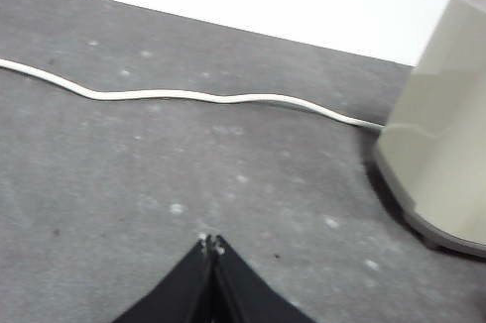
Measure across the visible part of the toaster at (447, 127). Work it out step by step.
Actual size ≈ 19.1 cm
Edges: (447, 4), (447, 248)
Size in the image = 248 - 4 = 244 px
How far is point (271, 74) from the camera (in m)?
0.604
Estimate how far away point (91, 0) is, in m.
0.685
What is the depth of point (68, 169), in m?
0.336
